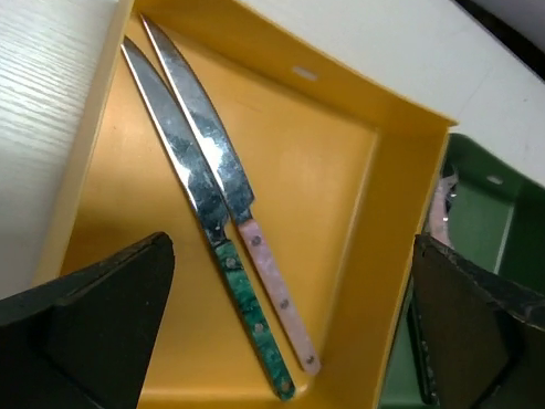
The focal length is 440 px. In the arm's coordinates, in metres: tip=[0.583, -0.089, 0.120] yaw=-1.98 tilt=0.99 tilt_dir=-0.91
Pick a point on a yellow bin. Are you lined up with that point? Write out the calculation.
Yellow bin: at (347, 103)
Going straight down, the gripper lands at: (183, 216)
Offset right in the picture: about 0.093 m
Offset up in the picture: about 0.065 m
Picture right, in the arm's axes = (cos(yaw), sin(yaw)) = (cos(-1.98), sin(-1.98)) = (-0.398, -0.917)
Picture up, in the arm's axes = (-sin(yaw), cos(yaw)) = (0.917, -0.398)
Move = offset right * picture right + offset up * picture up = 0.093 * (-0.398, -0.917) + 0.065 * (0.917, -0.398) = (0.023, -0.111) m
Goal = tip + move = (0.583, -0.089) + (0.023, -0.111) = (0.606, -0.200) m
Distance to move = sqrt(0.023^2 + (-0.111)^2) = 0.113 m
Lined up (within 0.02 m)? 0.113 >= 0.02, so no
